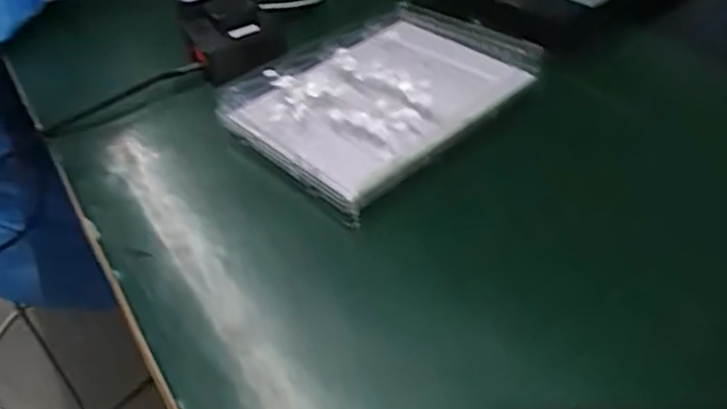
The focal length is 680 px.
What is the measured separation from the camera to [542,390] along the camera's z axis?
21.66 inches

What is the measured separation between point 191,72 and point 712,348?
49.8cm

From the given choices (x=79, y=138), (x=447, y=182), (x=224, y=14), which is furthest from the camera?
(x=224, y=14)

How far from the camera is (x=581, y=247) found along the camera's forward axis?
52.7 centimetres

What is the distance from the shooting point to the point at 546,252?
52.2cm

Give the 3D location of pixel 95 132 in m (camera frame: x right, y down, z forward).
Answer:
(-0.234, -0.063, 0.593)

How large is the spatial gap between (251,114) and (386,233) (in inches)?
6.33

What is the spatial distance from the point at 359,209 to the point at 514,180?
0.119 meters

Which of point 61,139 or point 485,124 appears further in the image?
point 61,139

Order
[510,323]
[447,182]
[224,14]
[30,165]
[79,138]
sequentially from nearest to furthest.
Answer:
[447,182]
[510,323]
[79,138]
[224,14]
[30,165]

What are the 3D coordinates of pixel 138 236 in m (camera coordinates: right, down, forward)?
(-0.157, 0.022, 0.474)

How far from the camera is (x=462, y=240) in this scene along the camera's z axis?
1.627ft

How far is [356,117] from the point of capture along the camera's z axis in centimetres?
50.7

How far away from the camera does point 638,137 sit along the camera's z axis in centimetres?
52.1

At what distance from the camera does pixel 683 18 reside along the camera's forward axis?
129.9 cm

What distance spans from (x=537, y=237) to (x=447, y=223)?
7.7 centimetres

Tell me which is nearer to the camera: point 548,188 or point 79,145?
point 548,188

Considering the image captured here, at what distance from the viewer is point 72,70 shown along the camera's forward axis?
81.5cm

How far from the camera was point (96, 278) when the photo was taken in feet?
3.315

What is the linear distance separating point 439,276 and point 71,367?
3.189 feet

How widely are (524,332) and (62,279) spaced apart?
2.488ft

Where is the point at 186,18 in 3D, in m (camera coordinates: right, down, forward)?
(-0.178, -0.187, 0.679)

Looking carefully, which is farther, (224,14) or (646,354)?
(224,14)
